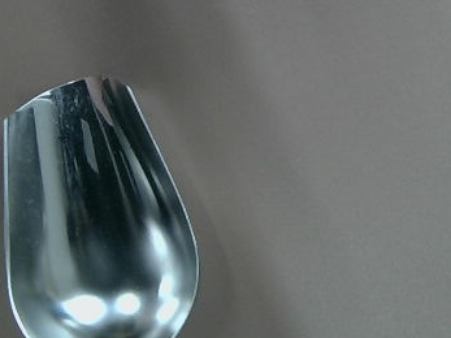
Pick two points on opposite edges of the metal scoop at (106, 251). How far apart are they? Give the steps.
True size: about 9.7 cm
Endpoints: (5, 251), (196, 251)
Size in pixels = 196 - 5 = 191 px
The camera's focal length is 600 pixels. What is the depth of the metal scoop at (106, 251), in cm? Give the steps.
Distance = focal length * true size / size in pixels = 600 * 9.7 / 191 = 30.5 cm
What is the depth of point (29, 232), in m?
0.302
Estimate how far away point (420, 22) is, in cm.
31.3
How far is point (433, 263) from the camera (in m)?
0.321
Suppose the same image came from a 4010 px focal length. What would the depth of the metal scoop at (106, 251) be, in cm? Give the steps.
Distance = focal length * true size / size in pixels = 4010 * 9.7 / 191 = 203.6 cm
